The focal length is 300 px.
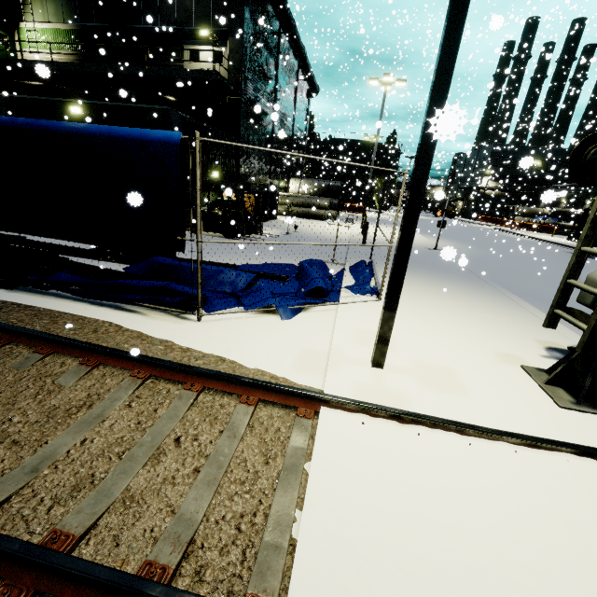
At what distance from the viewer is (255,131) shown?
22.6 m

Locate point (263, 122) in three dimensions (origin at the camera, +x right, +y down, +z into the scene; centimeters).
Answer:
(-281, -1415, 2402)

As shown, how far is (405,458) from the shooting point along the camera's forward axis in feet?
9.82

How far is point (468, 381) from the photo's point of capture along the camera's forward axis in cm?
445

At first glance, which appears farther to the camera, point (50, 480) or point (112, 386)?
point (112, 386)

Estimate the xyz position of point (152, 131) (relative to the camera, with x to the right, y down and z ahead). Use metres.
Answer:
(-2.27, -2.60, 4.63)

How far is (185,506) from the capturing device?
244cm

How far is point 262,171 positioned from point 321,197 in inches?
274

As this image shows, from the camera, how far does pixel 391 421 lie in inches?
137

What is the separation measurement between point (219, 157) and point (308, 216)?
37.2 ft

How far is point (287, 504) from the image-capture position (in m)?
2.55

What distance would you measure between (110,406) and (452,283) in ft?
33.0

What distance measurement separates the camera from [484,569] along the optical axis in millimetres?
2145

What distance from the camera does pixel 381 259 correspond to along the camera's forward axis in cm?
1251

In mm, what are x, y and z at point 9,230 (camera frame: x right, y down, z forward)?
(-5482, -1284, 5668)

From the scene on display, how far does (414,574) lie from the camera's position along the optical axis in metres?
2.07

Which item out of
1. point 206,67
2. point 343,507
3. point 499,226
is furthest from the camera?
point 499,226

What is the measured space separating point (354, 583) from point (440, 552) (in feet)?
2.34

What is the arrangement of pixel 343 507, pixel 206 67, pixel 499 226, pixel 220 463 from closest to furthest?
pixel 343 507 < pixel 220 463 < pixel 206 67 < pixel 499 226

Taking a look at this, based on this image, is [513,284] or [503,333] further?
[513,284]

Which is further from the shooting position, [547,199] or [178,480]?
[547,199]

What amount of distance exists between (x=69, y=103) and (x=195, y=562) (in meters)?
17.8

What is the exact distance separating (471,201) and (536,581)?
79.5m
